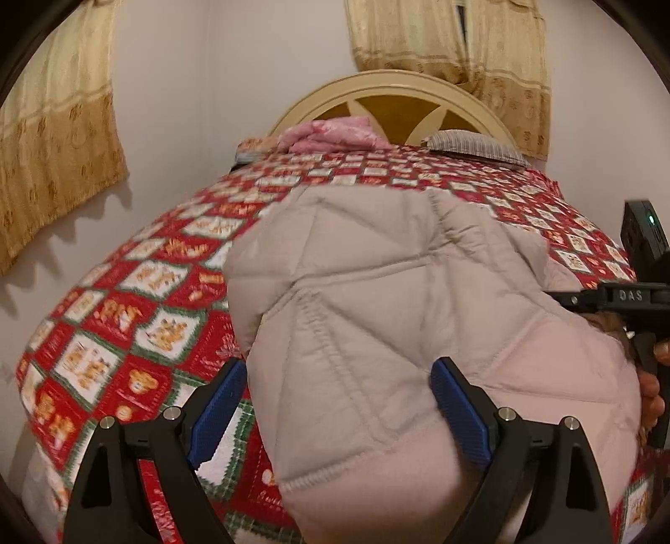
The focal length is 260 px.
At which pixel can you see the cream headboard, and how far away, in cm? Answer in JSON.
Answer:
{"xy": [394, 88], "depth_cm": 121.8}

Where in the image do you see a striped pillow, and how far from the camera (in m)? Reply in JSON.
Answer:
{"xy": [473, 147], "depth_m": 1.077}

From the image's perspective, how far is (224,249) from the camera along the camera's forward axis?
0.384 m

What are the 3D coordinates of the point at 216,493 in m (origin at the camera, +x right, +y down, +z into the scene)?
(-0.081, 0.138, 0.116)

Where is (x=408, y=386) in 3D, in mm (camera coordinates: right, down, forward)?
(28, 39, 94)

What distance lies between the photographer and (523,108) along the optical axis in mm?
1056

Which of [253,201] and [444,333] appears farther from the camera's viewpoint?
[253,201]

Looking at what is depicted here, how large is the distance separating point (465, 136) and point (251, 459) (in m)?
1.520

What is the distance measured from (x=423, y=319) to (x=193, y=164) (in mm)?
1960

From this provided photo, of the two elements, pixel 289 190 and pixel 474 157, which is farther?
pixel 474 157

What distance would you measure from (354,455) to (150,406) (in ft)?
0.653

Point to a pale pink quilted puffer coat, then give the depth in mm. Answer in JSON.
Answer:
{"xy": [377, 293], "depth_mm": 120}

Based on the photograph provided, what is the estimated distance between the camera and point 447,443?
2.88 inches

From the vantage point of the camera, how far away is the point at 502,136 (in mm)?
1214

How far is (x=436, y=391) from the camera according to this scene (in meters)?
0.093

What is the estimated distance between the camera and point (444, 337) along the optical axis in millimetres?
110

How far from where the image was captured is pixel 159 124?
1066mm

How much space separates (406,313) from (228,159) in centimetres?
206.5

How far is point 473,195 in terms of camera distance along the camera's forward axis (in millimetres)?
610

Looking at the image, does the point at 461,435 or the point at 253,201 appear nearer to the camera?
the point at 461,435
